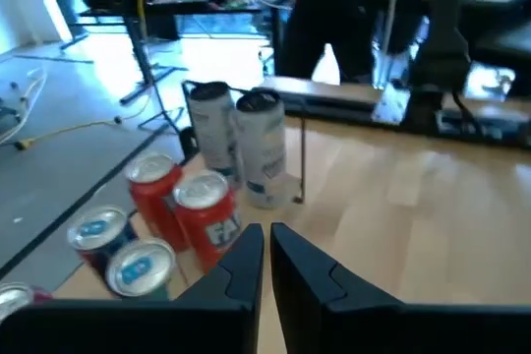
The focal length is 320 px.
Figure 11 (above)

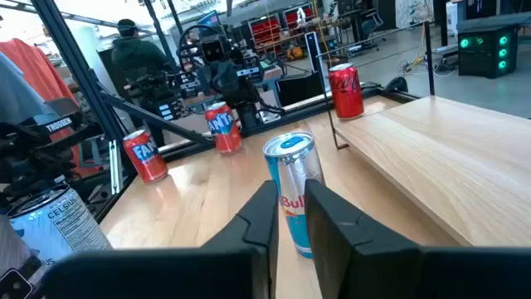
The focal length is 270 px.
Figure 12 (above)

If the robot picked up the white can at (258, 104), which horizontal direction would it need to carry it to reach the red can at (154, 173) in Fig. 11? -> left
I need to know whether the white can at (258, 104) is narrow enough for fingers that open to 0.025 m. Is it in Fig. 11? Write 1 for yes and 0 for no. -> 0
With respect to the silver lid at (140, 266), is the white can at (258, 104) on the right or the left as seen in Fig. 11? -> right
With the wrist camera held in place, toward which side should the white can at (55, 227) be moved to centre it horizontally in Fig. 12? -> right
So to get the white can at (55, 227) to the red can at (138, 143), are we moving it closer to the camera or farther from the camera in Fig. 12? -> farther
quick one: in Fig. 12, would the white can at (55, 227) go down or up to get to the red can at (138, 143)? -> up
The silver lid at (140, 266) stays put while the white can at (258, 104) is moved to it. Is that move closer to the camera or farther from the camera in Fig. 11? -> closer
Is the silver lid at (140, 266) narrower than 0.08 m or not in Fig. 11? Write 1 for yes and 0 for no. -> 1
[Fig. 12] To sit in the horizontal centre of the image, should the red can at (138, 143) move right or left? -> right
